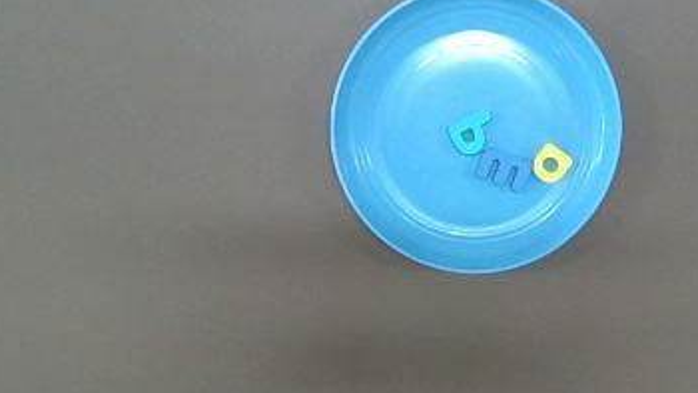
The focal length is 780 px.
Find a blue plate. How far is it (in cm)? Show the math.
Position in the image: (477, 106)
Endpoints: (332, 127), (621, 127)
Apparent span = 621 - 332 = 289 px
Actual span ~ 19.5 cm
Distance = focal length * actual span / apparent span = 780 * 19.5 / 289 = 52.6 cm
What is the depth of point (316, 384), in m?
0.588
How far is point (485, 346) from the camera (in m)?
0.582
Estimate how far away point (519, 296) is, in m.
0.574
